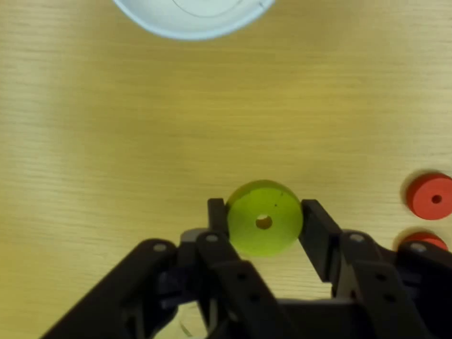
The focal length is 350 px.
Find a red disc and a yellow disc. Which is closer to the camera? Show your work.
Red disc: pixel (436, 197), depth ≈ 27.2 cm
Yellow disc: pixel (247, 227), depth ≈ 15.6 cm
Compare the depths: 15.6 < 27.2
Closer: yellow disc
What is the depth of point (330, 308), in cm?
9.4
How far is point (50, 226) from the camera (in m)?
0.311
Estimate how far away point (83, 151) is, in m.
0.284
